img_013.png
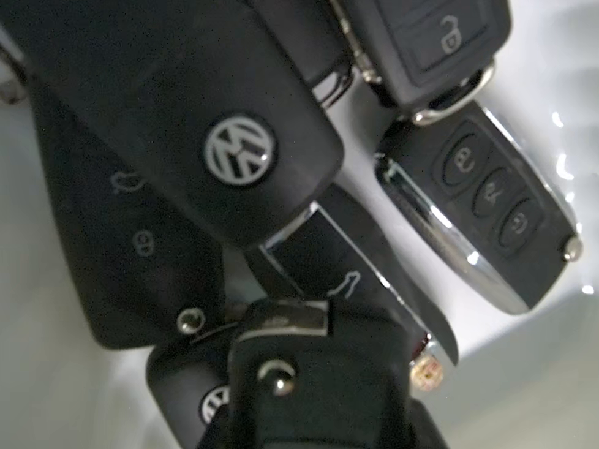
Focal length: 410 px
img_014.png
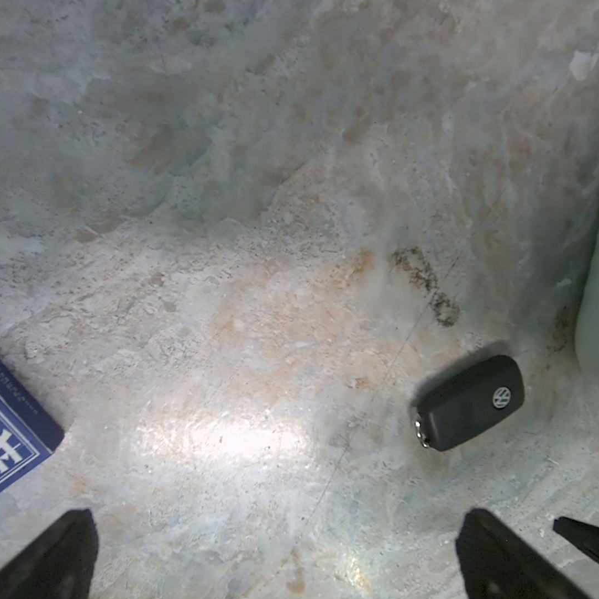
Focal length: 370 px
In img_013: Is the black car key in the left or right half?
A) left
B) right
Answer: B
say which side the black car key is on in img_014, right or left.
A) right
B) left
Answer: A
